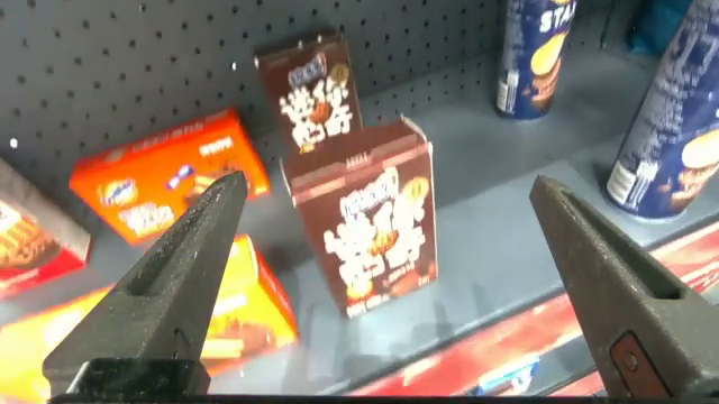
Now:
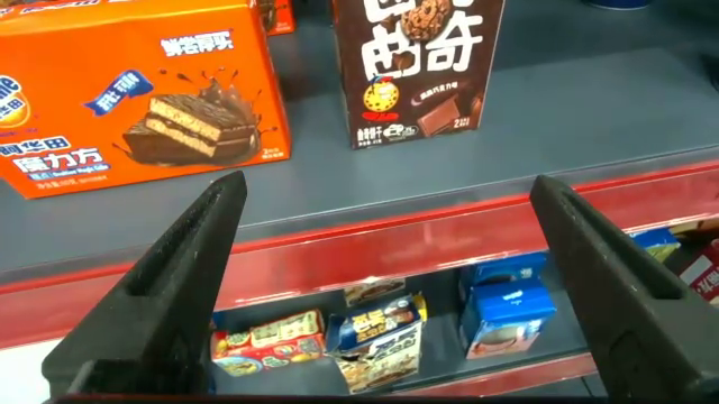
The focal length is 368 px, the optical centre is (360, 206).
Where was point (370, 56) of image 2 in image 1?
[346, 273]
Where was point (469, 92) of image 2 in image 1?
[424, 264]
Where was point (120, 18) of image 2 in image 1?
hidden
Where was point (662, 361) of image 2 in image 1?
on the gripper
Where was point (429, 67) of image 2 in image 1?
[391, 266]
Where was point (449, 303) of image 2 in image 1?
hidden
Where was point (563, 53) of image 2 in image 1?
[490, 179]
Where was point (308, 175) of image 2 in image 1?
[316, 352]
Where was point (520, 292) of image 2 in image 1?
hidden
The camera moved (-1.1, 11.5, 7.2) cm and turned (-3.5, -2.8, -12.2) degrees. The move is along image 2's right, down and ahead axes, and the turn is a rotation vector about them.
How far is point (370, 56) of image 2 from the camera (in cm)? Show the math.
In image 1: (346, 273)
Lens distortion: small
With the camera's turn undone = (346, 273) rotated by (3.5, 2.8, 12.2) degrees = (353, 248)
Disparity in y = 248 − 56 = 192 px
Pixels from centre = 248 − 206 = 42 px
Depth = (focal length × move down − pixels from centre × move ahead) ÷ disparity = (368 × 11.5 − 42 × 7.2) ÷ 192 = (4232 − 302.4) ÷ 192 = 3929.6 ÷ 192 = 20.5 cm
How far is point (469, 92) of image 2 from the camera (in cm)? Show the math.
In image 1: (424, 264)
Lens distortion: small
With the camera's turn undone = (424, 264) rotated by (3.5, 2.8, 12.2) degrees = (431, 256)
Disparity in y = 256 − 92 = 164 px
Pixels from centre = 256 − 206 = 50 px
Depth = (focal length × move down − pixels from centre × move ahead) ÷ disparity = (368 × 11.5 − 50 × 7.2) ÷ 164 = (4232 − 360) ÷ 164 = 3872 ÷ 164 = 23.6 cm
